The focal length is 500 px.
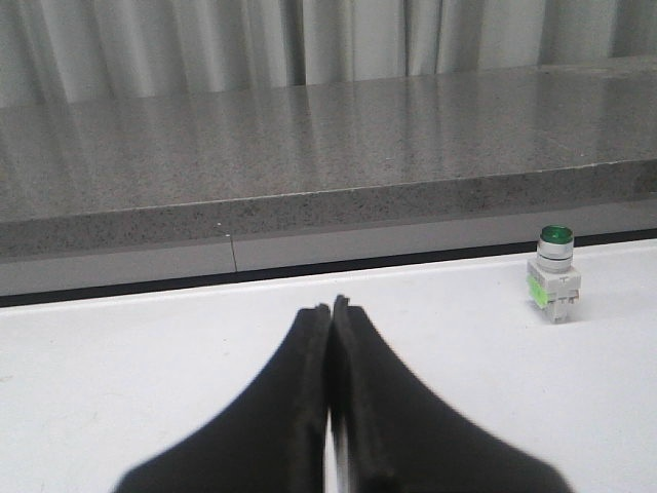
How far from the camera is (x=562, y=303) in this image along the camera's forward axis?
428mm

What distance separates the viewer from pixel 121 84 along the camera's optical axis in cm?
108.1

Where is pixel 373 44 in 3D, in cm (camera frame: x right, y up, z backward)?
(9.2, 37.7, -106.4)

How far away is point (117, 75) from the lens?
107.1 centimetres

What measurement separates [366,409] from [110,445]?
0.34 meters

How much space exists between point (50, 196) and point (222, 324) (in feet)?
0.79

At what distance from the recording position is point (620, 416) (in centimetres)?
34.1

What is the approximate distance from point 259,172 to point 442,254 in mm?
224

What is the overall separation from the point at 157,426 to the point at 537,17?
108.2 centimetres

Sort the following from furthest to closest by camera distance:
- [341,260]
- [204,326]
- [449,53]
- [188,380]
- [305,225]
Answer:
[449,53] → [341,260] → [305,225] → [204,326] → [188,380]

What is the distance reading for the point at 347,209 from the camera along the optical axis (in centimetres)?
50.9

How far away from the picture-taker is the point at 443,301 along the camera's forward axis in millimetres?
481

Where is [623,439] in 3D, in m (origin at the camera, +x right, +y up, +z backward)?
(0.189, -0.138, -0.325)

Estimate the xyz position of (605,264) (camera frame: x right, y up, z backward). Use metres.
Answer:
(0.280, -0.041, -0.515)

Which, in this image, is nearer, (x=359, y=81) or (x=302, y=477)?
(x=302, y=477)

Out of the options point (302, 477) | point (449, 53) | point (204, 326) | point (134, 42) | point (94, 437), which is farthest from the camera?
point (449, 53)

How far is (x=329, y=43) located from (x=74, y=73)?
1.727 feet

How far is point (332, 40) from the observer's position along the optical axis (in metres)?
1.07

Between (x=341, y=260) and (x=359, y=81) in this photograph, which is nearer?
(x=341, y=260)

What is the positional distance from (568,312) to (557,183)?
135 millimetres

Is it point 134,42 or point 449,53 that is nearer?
point 134,42

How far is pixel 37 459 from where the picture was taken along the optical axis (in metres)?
0.34

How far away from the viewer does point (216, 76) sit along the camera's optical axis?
1.06m
